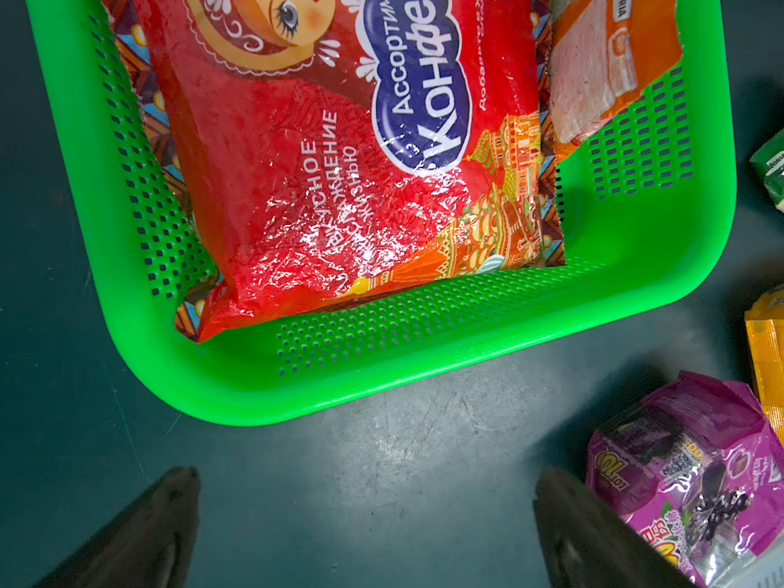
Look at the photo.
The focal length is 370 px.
Q1. Where is the small orange bag @ (616, 45) relative to my fingertips, in my own frame? Measure in cm. Answer in JSON. Use signs: + is right and down and forward.
A1. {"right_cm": 11.4, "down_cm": -10.4, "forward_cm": 13.5}

Q2. Say how far the tool tip is from the basket @ (646, 201). Measure in cm. Answer in JSON.
A2. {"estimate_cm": 29.2}

